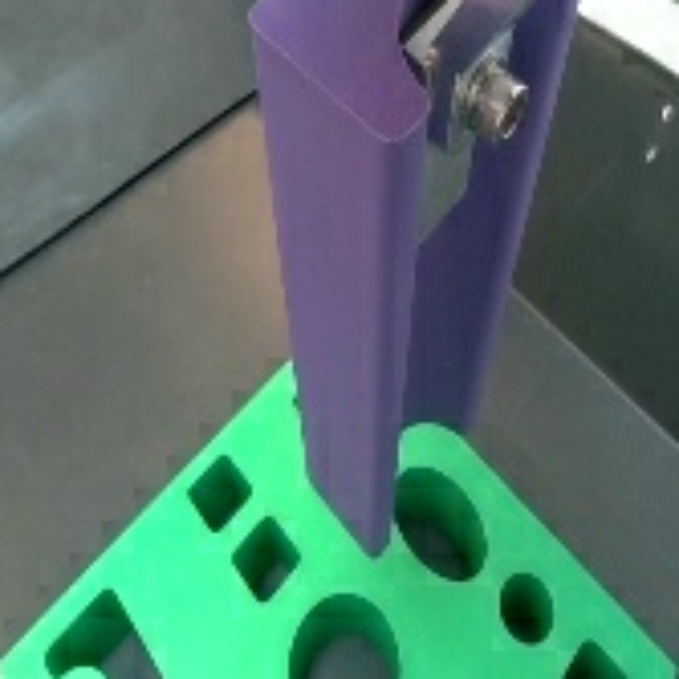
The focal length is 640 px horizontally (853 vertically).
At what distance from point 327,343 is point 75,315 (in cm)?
36.3

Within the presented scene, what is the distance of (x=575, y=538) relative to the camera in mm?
378

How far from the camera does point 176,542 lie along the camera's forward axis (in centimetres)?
33.6

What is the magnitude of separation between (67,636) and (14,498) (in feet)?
0.37

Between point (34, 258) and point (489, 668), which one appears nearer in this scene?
point (489, 668)

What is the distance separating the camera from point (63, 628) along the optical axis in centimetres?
31.8

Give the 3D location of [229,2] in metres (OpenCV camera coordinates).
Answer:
(-0.099, -0.229, 0.560)

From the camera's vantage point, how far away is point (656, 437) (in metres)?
0.41

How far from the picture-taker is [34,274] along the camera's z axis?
1.598ft

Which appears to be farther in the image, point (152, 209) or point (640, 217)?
point (152, 209)

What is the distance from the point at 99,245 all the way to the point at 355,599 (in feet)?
1.00

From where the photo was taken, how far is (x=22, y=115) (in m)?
0.48

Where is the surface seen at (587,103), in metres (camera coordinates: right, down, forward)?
(0.150, -0.107, 0.375)

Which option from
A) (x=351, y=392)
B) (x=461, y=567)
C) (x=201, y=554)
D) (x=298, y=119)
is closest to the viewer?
(x=298, y=119)

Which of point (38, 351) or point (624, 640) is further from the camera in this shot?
point (38, 351)

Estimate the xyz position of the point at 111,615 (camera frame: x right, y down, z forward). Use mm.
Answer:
(-120, 109, 341)

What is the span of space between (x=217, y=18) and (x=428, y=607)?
424 mm

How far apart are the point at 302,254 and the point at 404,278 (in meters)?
0.03

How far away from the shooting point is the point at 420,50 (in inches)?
4.42

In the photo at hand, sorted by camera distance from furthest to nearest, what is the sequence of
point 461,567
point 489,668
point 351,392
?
point 461,567
point 489,668
point 351,392

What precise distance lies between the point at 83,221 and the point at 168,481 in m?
0.20

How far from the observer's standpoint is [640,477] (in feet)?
1.29

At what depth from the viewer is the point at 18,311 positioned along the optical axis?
0.47 metres
